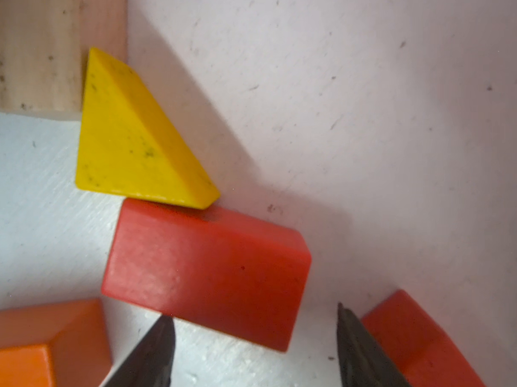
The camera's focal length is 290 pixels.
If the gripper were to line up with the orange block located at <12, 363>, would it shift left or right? The answer is left.
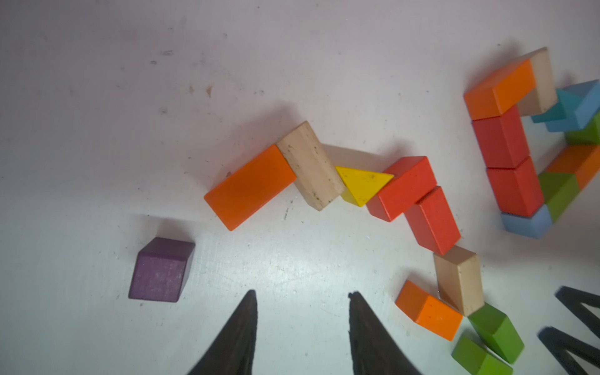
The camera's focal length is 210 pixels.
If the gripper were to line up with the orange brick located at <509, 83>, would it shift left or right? The answer is right.
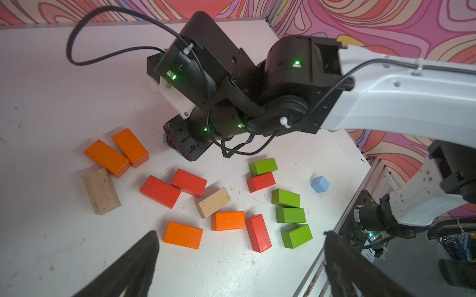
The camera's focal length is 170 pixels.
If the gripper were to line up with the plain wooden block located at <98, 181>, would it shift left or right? The answer is left.
